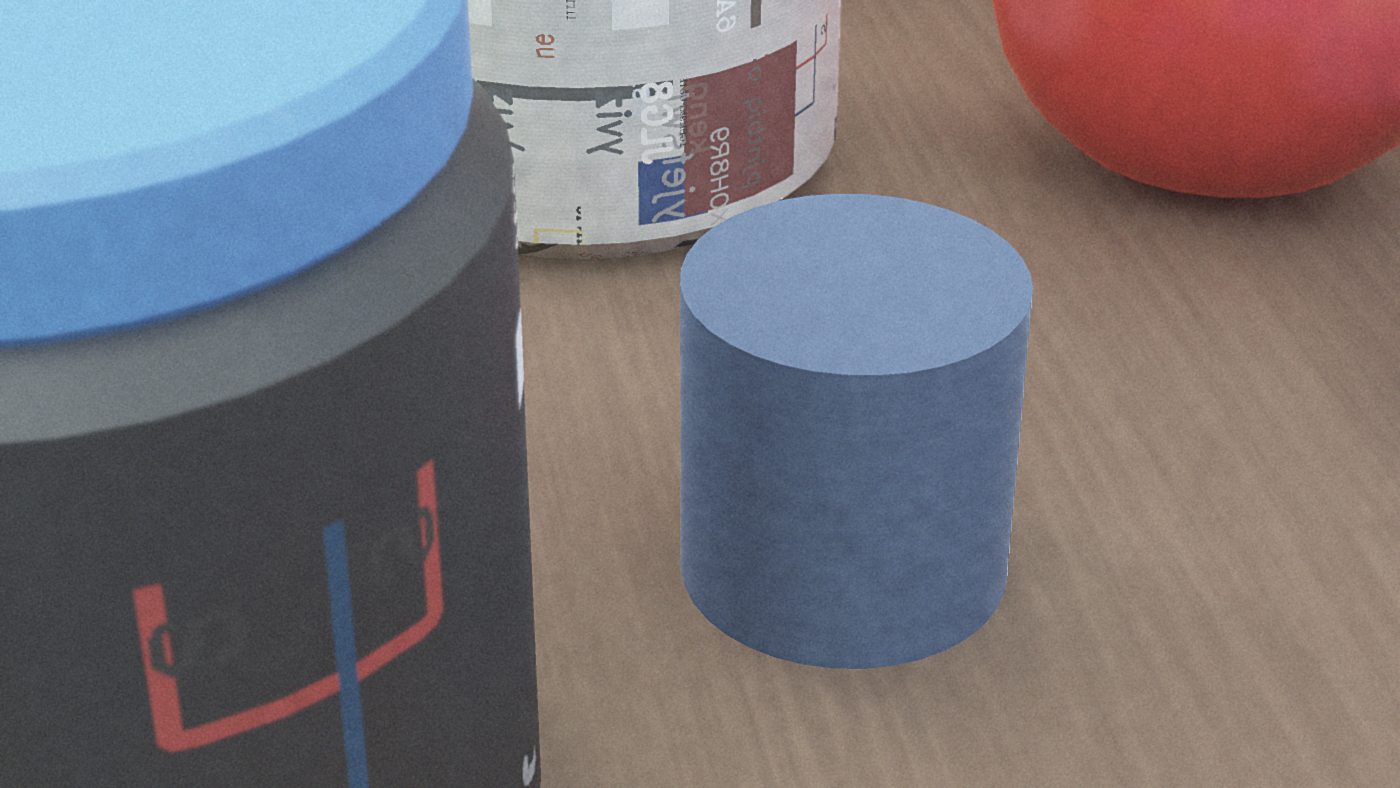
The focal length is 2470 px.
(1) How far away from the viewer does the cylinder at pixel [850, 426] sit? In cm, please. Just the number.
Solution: 27.1
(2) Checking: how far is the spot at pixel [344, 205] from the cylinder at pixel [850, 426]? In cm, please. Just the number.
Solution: 8.9
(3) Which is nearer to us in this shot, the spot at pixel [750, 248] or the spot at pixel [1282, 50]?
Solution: spot at pixel [750, 248]
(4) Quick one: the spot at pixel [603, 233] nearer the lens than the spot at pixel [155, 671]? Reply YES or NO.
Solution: NO
